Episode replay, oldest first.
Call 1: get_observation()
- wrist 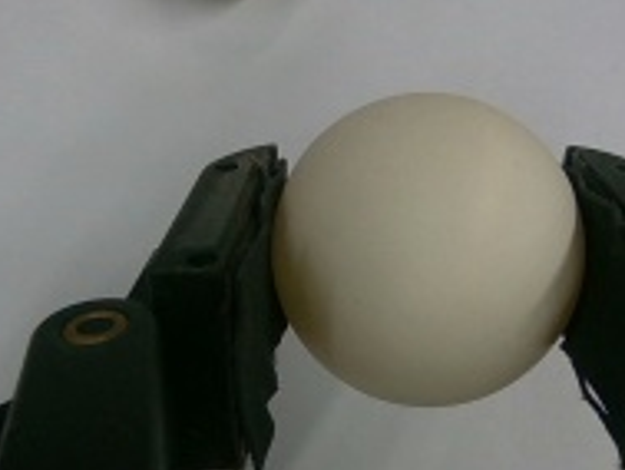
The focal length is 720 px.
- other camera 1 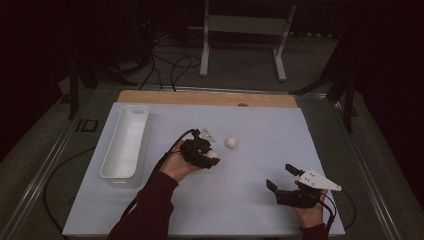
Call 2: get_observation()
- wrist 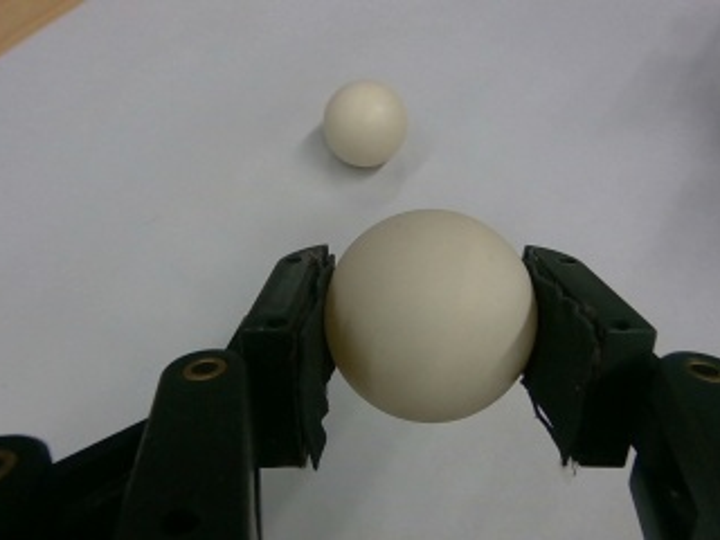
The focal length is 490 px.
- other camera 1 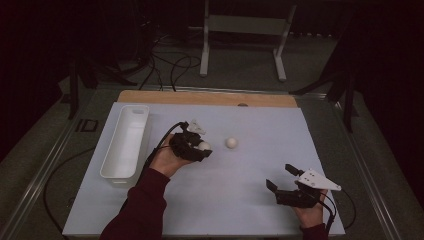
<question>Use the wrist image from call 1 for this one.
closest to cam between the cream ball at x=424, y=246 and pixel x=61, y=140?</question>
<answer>the cream ball at x=424, y=246</answer>
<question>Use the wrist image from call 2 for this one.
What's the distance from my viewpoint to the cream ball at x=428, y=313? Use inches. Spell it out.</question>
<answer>three inches</answer>
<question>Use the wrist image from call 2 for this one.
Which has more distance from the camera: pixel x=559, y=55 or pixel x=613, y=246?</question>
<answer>pixel x=559, y=55</answer>
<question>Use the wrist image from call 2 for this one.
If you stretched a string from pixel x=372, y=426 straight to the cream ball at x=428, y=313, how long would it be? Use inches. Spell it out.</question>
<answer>five inches</answer>
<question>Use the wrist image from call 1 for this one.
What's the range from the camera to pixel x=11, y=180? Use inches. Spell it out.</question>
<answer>seven inches</answer>
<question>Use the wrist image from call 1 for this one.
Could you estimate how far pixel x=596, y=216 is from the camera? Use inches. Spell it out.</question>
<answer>three inches</answer>
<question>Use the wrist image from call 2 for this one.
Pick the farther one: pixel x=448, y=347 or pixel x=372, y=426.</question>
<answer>pixel x=372, y=426</answer>
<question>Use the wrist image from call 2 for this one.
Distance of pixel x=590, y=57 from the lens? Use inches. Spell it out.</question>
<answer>eleven inches</answer>
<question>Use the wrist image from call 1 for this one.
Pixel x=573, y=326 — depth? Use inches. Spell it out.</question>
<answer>three inches</answer>
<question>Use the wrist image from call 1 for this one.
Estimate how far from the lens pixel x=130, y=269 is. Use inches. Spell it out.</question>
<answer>seven inches</answer>
